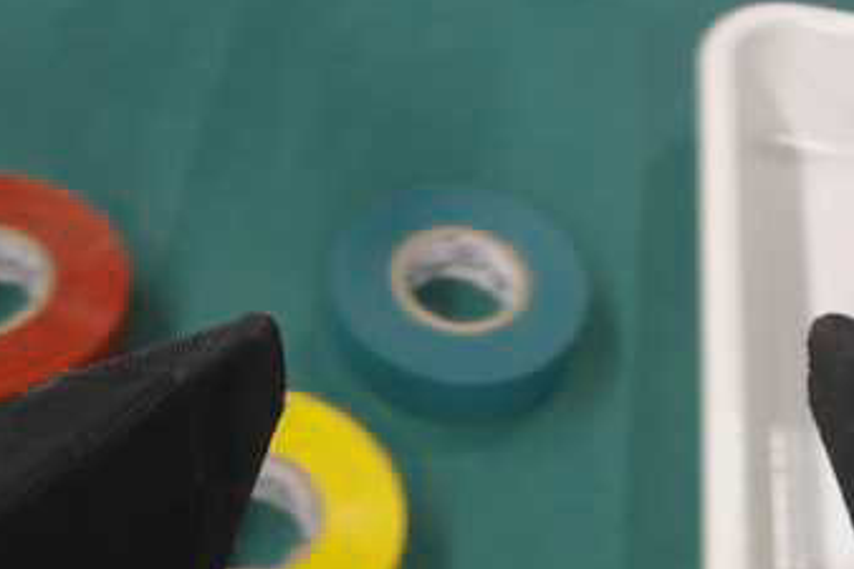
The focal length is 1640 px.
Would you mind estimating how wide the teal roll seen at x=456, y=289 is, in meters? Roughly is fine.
approx. 0.07 m

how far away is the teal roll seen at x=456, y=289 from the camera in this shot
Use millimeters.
approx. 460 mm

